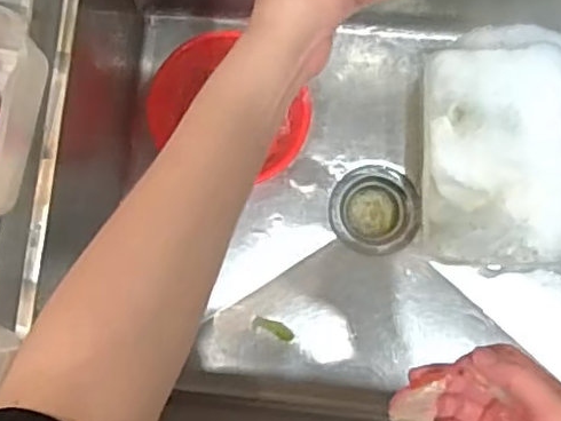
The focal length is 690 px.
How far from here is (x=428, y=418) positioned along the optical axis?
1.480ft

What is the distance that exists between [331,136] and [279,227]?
0.138m

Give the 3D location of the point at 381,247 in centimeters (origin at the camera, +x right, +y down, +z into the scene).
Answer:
(12.8, 4.6, 91.1)

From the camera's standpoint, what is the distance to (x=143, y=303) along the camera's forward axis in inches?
13.19

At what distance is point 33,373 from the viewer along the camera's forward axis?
12.17 inches

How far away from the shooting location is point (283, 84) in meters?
0.394

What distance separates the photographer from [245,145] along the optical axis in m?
0.377

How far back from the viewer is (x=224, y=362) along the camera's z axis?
0.856 meters

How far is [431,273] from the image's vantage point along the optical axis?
2.901ft

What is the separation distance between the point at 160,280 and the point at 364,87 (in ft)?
2.045

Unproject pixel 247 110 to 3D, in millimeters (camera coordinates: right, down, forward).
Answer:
(-19, -56, 380)

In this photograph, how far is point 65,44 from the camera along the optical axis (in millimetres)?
590

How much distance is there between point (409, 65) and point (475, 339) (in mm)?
353

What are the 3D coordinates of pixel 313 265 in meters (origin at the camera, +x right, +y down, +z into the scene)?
(0.038, 0.068, 0.880)

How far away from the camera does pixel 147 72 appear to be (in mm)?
891
